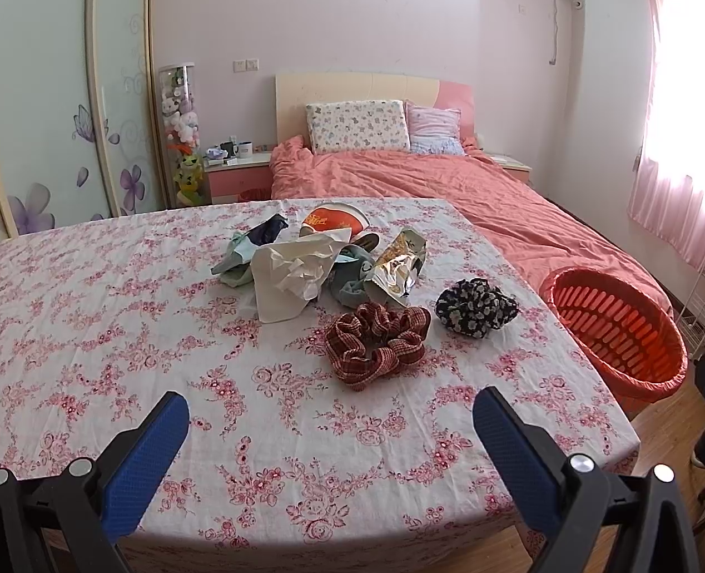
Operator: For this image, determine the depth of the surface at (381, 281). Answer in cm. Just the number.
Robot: 36.2
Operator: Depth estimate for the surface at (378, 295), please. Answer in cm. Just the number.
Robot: 35.9
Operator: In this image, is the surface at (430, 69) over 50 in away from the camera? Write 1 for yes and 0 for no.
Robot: 1
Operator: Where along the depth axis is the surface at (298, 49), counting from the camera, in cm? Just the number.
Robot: 195.5
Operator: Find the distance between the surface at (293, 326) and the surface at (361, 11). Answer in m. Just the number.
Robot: 2.516
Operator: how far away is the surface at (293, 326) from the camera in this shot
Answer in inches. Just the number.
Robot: 13.6
